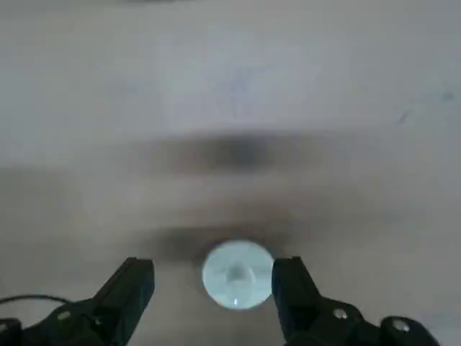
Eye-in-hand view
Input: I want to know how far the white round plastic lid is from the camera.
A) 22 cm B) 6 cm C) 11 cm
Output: A
